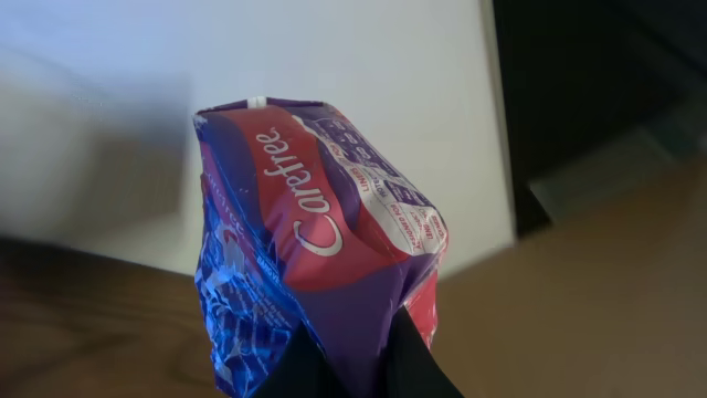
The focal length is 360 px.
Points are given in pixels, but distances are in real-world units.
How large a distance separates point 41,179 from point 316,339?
23.8 cm

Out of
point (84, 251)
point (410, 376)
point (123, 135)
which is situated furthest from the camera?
point (84, 251)

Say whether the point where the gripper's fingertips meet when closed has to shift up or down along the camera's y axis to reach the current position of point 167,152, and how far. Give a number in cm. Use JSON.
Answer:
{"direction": "up", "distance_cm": 6.5}

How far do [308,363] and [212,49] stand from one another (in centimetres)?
18.2

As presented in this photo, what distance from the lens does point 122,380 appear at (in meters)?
0.27

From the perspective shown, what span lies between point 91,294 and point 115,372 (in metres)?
0.06

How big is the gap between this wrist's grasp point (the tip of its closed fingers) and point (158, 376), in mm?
284

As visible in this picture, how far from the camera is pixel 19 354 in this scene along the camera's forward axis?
8.85 inches

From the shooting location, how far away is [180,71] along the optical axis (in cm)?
19.3

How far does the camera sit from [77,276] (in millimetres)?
281

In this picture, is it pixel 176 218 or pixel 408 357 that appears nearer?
pixel 408 357

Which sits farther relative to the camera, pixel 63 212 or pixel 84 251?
pixel 84 251

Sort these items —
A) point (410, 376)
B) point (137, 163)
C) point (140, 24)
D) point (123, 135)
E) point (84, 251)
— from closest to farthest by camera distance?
point (410, 376), point (140, 24), point (123, 135), point (137, 163), point (84, 251)

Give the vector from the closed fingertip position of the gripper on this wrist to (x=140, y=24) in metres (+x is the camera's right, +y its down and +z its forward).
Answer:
(-0.100, -0.117, 0.075)

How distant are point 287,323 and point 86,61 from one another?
174mm

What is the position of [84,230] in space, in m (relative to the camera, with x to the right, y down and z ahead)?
(-0.204, 0.025, 0.272)

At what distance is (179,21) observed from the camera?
17.5cm

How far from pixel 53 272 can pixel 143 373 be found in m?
0.10

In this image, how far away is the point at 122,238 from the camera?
0.30 meters

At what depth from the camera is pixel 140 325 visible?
308mm

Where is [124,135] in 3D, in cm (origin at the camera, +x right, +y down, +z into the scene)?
(-13.6, -3.7, 21.4)

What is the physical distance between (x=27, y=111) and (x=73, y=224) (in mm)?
111

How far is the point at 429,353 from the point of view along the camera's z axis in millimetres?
67

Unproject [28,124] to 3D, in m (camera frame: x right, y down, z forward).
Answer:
(-0.170, -0.039, 0.188)

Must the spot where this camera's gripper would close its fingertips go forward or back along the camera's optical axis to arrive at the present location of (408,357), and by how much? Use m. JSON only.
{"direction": "back", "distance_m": 0.030}

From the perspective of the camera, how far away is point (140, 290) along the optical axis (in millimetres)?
326
